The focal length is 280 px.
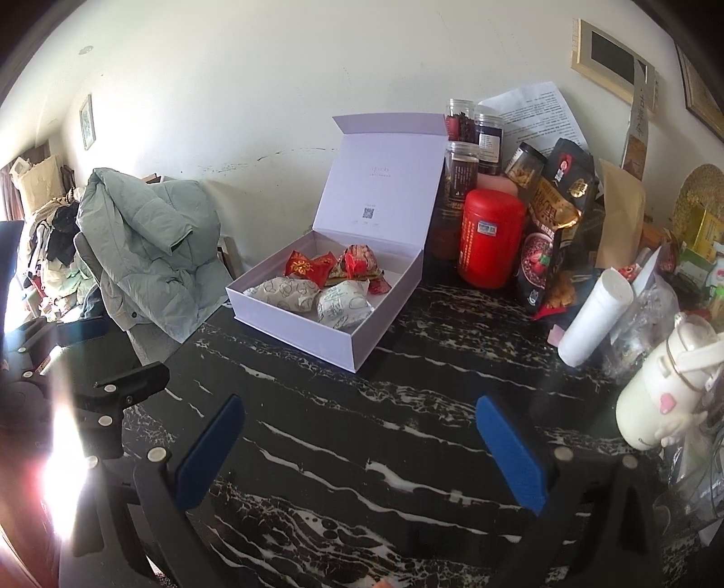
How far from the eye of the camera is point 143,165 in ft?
2.90

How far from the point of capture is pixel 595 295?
0.24 m

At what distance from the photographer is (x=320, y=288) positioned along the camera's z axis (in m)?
0.45

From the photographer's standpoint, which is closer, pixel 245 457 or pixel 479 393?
pixel 245 457

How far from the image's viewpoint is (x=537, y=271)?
0.35 meters

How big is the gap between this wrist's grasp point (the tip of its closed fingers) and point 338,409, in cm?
17.4

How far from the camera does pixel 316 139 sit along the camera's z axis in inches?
24.03

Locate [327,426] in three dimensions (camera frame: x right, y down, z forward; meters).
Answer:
(-0.033, 0.118, 0.273)

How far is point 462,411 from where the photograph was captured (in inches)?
10.81

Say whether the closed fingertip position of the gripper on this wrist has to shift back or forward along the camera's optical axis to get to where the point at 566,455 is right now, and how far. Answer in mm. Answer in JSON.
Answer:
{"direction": "back", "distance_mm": 70}

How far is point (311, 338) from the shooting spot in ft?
1.09

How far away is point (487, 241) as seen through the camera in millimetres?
387

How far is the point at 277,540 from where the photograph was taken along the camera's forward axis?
6.91 inches

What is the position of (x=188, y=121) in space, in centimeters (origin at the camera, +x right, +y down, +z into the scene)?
(-61.5, -69.0, 68.2)

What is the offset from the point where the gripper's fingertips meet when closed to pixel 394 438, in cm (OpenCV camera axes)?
(3.4, 8.9, 12.9)

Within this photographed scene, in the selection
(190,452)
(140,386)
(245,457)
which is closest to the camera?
(190,452)

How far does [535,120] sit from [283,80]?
0.61 metres

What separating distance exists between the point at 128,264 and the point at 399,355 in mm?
761

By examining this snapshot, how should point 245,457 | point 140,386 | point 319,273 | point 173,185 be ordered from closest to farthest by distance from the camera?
point 140,386 → point 245,457 → point 319,273 → point 173,185

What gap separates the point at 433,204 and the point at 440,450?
36.7 cm

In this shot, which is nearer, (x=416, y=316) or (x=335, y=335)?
(x=335, y=335)

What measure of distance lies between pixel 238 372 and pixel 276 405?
79mm

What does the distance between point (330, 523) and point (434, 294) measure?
0.36 metres

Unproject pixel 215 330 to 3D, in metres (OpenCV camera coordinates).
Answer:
(-0.229, 0.028, 0.398)

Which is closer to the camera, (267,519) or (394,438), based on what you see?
(267,519)

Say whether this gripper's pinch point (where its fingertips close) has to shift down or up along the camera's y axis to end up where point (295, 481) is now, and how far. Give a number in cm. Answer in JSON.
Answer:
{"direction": "down", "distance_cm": 12.4}

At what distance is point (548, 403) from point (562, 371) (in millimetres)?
64
